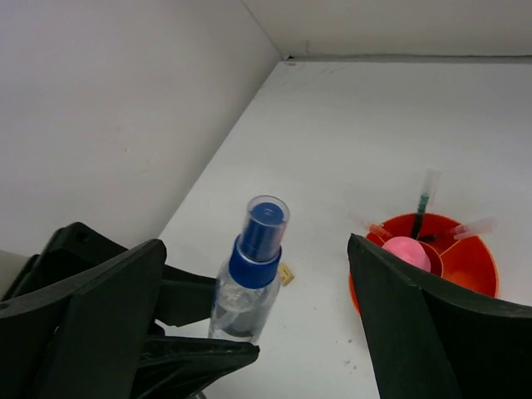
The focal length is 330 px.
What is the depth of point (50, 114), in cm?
62.4
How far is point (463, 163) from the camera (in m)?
0.47
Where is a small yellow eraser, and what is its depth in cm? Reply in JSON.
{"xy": [285, 273], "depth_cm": 53.6}
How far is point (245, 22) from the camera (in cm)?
82.0
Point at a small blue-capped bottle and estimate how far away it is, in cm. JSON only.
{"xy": [248, 283], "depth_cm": 14.6}
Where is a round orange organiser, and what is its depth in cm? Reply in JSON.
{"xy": [464, 262], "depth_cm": 36.9}
